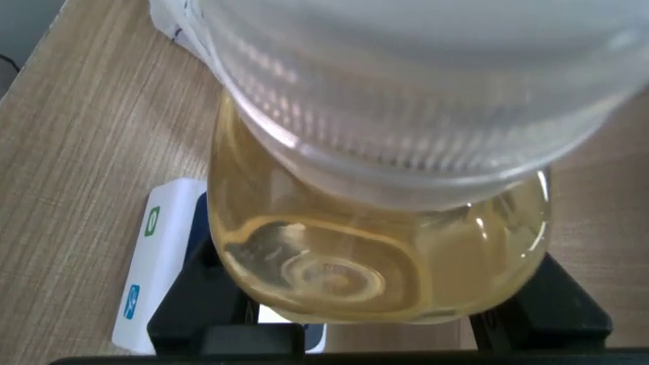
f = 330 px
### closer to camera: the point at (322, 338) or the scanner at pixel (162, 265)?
The scanner at pixel (162, 265)

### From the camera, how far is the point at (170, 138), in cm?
Roughly 24 cm

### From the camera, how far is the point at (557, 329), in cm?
Roughly 6 cm

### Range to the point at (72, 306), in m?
Roughly 0.18 m

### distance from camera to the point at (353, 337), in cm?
Roughly 31 cm

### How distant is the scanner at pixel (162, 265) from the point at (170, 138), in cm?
Roughly 10 cm

